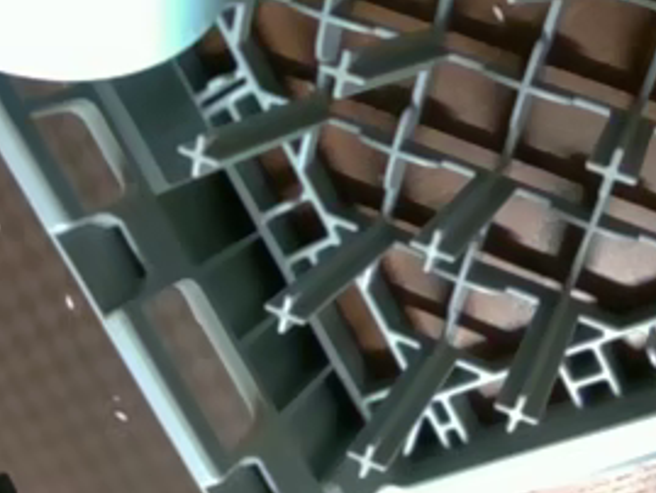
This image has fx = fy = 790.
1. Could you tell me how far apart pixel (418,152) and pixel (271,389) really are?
10.5cm
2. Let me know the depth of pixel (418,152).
28.8cm
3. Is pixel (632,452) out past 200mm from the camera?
Yes
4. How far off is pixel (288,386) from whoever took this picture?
31.6cm
